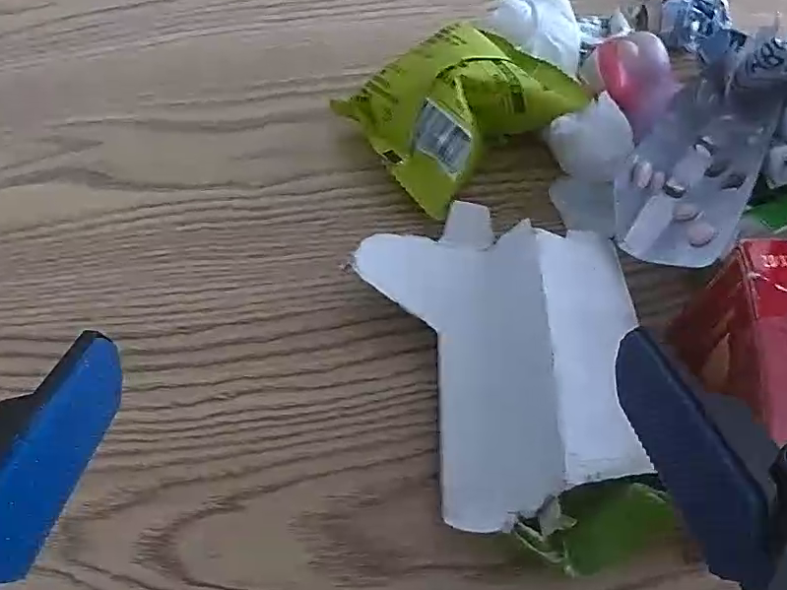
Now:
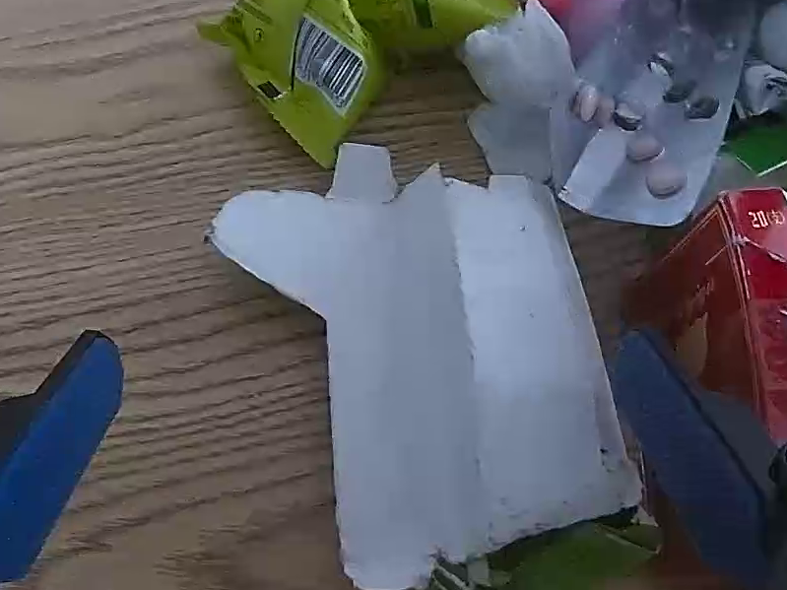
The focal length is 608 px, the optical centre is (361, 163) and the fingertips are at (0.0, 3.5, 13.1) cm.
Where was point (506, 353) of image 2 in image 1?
[579, 355]
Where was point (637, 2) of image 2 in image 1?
[686, 95]
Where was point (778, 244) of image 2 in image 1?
[785, 281]
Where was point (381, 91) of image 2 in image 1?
[482, 162]
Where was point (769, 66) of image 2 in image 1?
out of view
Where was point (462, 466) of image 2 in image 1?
[544, 435]
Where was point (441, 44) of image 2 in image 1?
[531, 127]
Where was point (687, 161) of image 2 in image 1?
[718, 220]
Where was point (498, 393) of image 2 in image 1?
[573, 381]
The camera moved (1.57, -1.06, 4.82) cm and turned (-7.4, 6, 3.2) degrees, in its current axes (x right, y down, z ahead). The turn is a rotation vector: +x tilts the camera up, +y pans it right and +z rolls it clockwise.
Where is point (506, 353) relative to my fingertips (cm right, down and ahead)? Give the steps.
In image 1: (579, 355)
Lens distortion: too large to triangulate
Depth ≈ 12.9 cm
Right of the camera ≈ 3.2 cm
Down from the camera ≈ 4.3 cm
From the fingertips = (right, down, depth) - fingertips = (3.2, 4.3, 12.9) - (0.0, 3.5, 13.1) = (3.2, 0.8, -0.2) cm
Between the fingers? maybe
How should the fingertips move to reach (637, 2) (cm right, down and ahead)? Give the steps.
In image 1: (686, 95)
Lens distortion: too large to triangulate
Depth ≈ 17.1 cm
Right of the camera ≈ 8.6 cm
Down from the camera ≈ -5.0 cm
From the fingertips = (right, down, depth) - fingertips = (8.6, -5.0, 17.1) - (0.0, 3.5, 13.1) = (8.6, -8.5, 4.0) cm
Between the fingers? no
